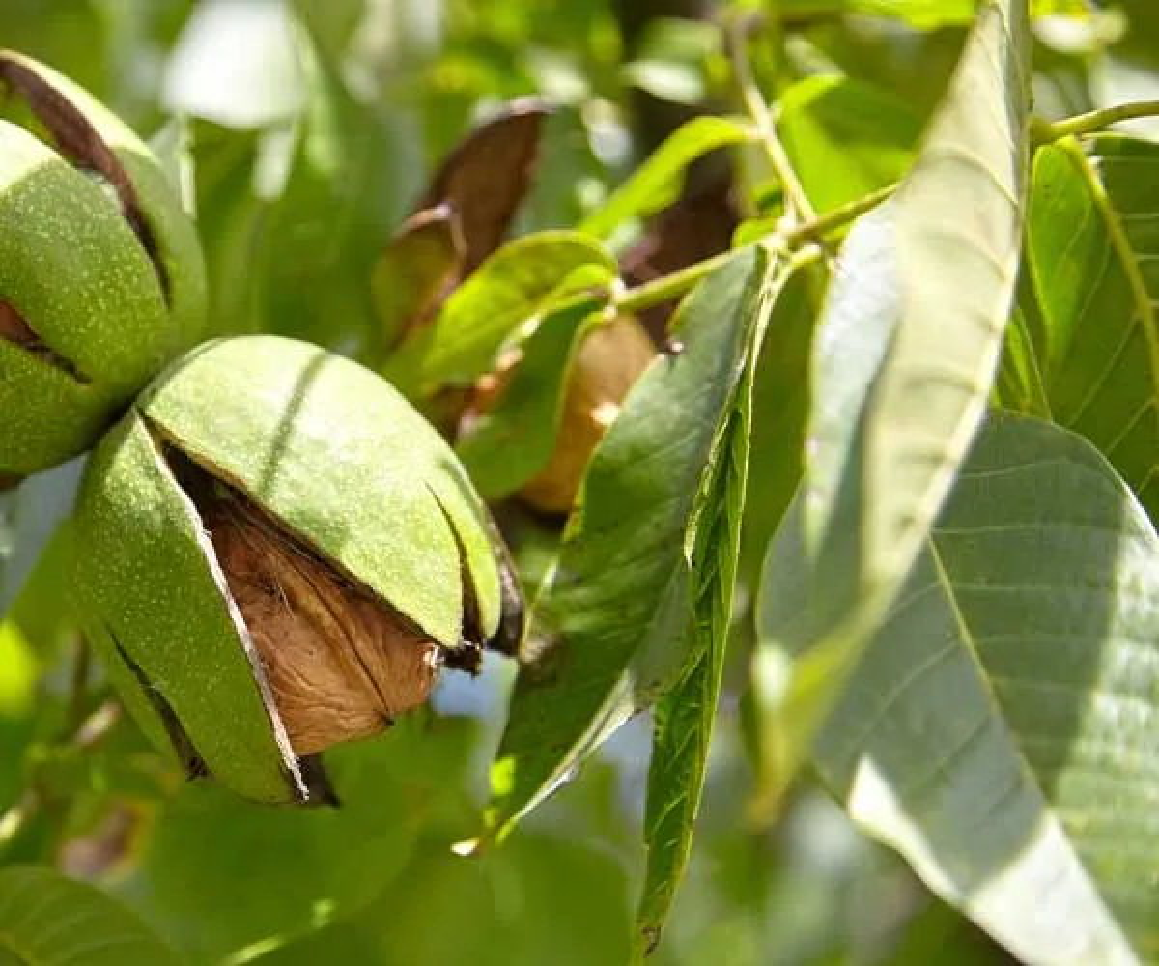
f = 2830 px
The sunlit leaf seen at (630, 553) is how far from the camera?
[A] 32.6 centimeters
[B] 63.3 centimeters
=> [A]
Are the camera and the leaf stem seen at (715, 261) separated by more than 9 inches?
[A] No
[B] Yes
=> [B]
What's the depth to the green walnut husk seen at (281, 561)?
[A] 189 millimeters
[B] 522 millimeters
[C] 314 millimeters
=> [C]
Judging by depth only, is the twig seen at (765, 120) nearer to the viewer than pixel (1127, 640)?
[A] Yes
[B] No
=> [B]
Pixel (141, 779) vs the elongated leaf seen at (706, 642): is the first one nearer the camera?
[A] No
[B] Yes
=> [A]
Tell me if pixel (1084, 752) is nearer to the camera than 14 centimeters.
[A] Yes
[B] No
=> [B]
